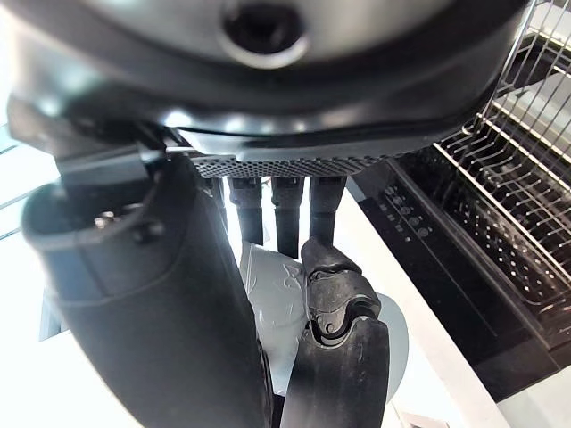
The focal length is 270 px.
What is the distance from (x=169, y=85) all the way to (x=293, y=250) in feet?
0.362

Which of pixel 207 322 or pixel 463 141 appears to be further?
pixel 463 141

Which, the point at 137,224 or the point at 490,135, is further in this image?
the point at 490,135

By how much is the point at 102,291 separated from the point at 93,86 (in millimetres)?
39

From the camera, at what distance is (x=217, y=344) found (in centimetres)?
7.1

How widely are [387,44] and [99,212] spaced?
6.1 cm

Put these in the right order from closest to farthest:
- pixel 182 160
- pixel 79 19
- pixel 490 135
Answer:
1. pixel 79 19
2. pixel 182 160
3. pixel 490 135

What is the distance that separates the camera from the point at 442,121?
0.184 ft

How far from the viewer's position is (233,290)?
0.076 meters

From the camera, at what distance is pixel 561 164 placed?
0.454 m

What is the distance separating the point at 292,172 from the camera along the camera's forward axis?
8.3 centimetres

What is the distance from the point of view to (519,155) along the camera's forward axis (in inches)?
19.18

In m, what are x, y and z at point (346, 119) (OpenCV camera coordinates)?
(0.013, -0.021, 0.054)

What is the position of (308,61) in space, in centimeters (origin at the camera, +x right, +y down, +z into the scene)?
(0.4, -2.8, 4.7)

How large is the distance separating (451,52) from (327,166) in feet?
0.122

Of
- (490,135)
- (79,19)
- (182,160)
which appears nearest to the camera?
(79,19)

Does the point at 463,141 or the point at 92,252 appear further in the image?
the point at 463,141

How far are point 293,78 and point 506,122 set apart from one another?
0.652m

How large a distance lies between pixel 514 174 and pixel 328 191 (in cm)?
52.3

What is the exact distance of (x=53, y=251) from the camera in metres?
0.049

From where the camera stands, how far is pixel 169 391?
67mm

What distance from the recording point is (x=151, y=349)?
61 millimetres

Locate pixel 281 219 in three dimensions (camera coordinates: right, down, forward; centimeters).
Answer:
(-0.1, -0.2, 14.1)
